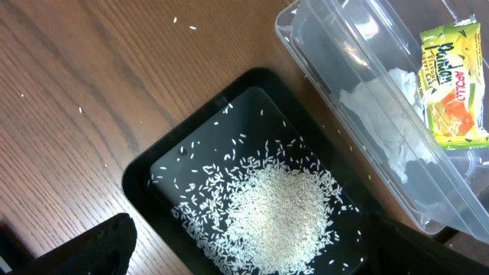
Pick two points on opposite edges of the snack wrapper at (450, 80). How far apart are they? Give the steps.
Physical span ≈ 13.0 cm
Edge pixels: (446, 25), (455, 147)
Apparent span = √((455 - 446)² + (147 - 25)²) = 122 px
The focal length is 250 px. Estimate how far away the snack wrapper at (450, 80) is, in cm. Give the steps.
Depth = focal length · physical span / apparent span = 250 · 13.0 / 122 = 26.6 cm
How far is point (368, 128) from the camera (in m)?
0.28
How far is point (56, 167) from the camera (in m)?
0.26
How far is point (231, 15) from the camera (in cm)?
28.8
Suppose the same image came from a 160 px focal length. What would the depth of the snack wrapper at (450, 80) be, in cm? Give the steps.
Depth = focal length · physical span / apparent span = 160 · 13.0 / 122 = 17.0 cm
